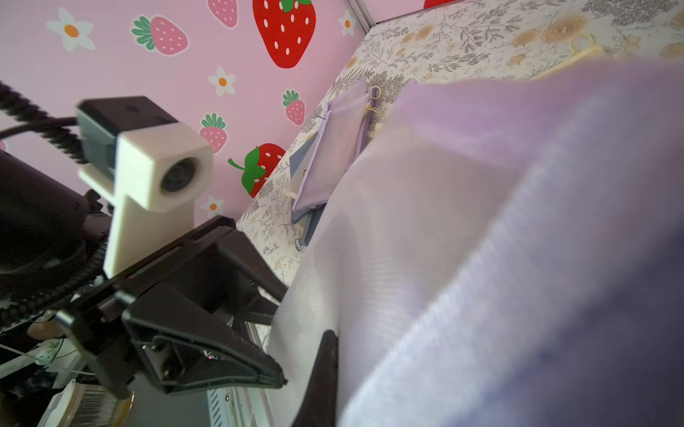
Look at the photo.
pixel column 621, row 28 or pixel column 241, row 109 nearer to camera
pixel column 621, row 28
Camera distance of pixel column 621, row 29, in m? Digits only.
0.268
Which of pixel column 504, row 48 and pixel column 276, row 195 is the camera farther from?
pixel column 276, row 195
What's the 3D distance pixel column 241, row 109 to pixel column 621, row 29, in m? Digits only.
0.699
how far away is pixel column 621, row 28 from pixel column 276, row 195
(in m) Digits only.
0.597
